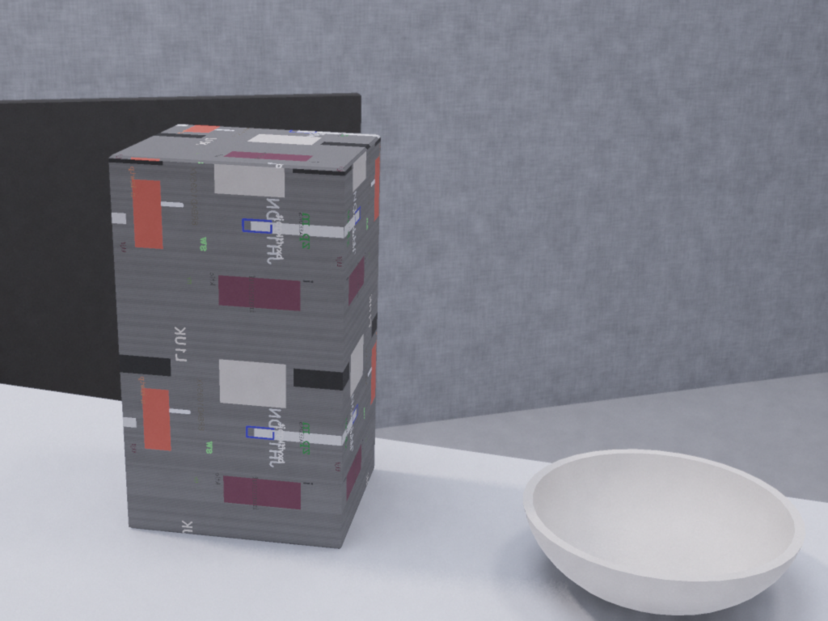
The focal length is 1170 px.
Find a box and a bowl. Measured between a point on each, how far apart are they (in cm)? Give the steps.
Box: pixel (247, 329), depth: about 35.6 cm
Bowl: pixel (662, 529), depth: about 38.4 cm
Offset in the image plane: about 14.8 cm
Depth offset = 38.4 - 35.6 = 2.8 cm
Total distance = sqrt(offset in the image plane^2 + depth offset^2) = sqrt(14.8^2 + 2.8^2) = 15.1 cm
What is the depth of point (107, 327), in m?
0.761
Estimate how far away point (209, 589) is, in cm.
35.1
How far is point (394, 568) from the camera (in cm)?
36.5
